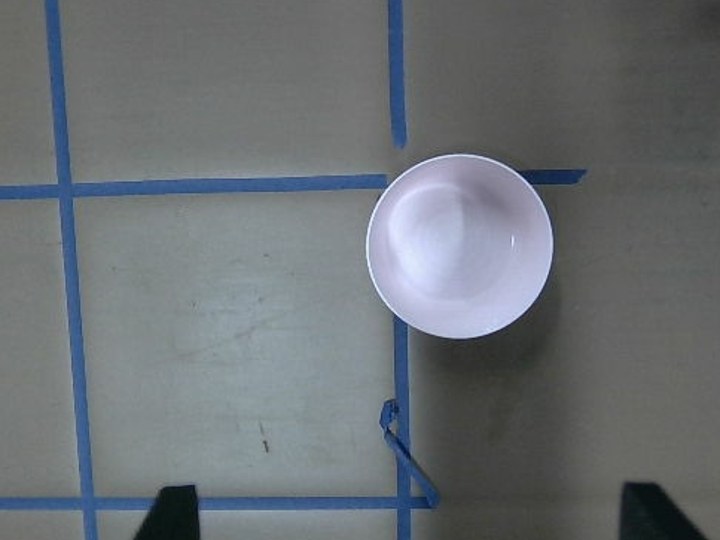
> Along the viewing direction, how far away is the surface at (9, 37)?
Looks like 478 mm.
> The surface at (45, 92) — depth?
Estimated at 483 mm.
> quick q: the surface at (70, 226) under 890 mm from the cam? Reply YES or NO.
YES.
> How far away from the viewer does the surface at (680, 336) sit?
Somewhere near 491 mm.
